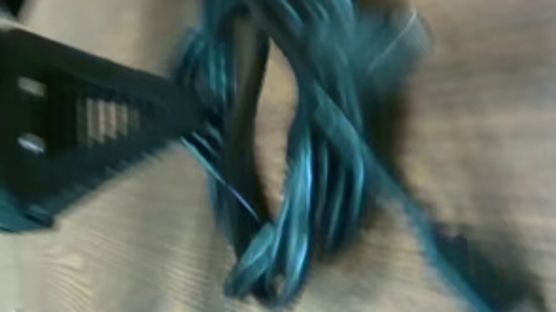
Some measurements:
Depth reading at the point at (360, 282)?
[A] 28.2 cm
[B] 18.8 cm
B
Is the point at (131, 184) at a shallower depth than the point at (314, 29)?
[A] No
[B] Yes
A
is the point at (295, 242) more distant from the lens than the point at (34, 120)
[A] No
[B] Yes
A
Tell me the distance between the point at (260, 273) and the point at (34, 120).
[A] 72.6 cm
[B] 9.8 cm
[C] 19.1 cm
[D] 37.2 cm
B
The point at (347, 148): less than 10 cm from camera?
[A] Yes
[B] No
B
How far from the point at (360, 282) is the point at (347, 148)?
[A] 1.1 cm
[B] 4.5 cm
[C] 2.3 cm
B
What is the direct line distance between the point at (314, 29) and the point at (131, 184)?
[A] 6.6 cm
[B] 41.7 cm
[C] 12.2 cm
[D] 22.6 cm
D
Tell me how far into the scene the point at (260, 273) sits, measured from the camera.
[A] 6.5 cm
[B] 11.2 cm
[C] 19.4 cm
C
